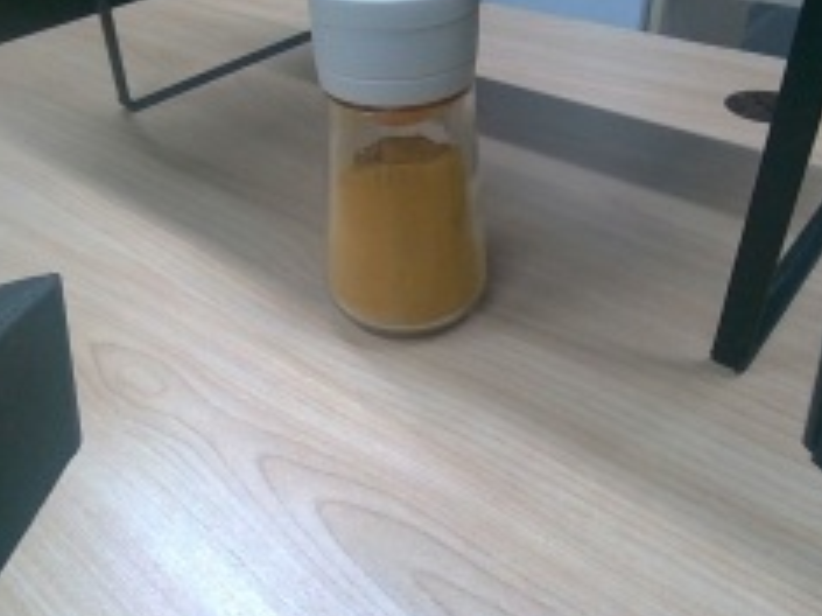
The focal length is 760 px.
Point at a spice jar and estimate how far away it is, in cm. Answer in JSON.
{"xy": [393, 5], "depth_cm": 26.5}
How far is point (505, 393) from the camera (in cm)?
31.7
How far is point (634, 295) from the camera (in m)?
0.367
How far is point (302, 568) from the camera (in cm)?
25.5
